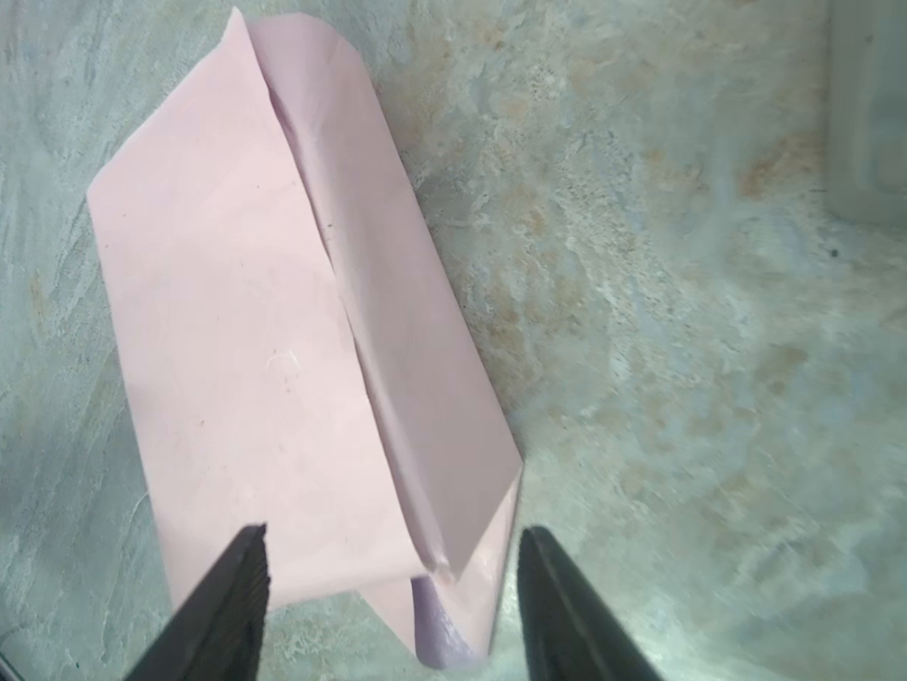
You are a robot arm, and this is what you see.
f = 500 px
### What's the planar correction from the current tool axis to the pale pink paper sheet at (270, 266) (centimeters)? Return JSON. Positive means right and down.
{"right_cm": -4.4, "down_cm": -0.4}

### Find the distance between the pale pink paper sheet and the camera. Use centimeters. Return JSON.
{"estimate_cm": 18.9}

